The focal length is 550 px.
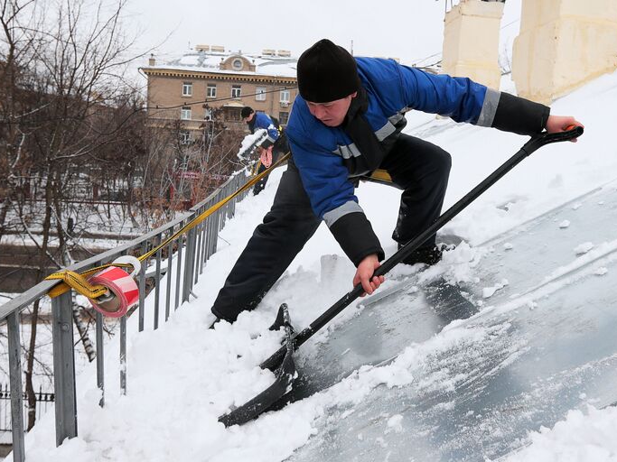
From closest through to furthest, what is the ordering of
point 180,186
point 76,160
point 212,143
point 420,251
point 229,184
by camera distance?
point 420,251, point 229,184, point 76,160, point 180,186, point 212,143

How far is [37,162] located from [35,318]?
5.95 m

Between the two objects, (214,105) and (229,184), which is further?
(214,105)

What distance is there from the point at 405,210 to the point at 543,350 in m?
1.19

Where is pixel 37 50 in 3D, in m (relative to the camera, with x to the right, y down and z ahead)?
(-6.20, -4.12, 12.32)

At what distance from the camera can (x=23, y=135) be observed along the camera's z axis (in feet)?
42.7

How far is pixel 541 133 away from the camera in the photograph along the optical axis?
8.70 feet

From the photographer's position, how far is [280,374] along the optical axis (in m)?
2.33

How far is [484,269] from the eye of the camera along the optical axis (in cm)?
297

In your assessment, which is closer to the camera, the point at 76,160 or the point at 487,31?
the point at 487,31

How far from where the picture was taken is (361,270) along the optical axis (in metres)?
2.30

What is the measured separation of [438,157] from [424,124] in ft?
25.3

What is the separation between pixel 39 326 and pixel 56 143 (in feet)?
32.3

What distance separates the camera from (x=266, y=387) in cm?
231

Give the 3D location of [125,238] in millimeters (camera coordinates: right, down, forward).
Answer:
(-7565, 316, 22308)

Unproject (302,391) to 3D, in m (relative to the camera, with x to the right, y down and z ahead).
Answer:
(-0.03, 0.69, 2.35)

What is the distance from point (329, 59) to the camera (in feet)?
7.09

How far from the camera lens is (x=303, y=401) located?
227 cm

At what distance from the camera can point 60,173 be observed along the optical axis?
14.7m

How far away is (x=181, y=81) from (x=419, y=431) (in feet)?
158

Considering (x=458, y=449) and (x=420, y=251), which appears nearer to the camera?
(x=458, y=449)

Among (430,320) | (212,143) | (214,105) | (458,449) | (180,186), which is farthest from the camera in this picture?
(214,105)

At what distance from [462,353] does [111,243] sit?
23.0 meters
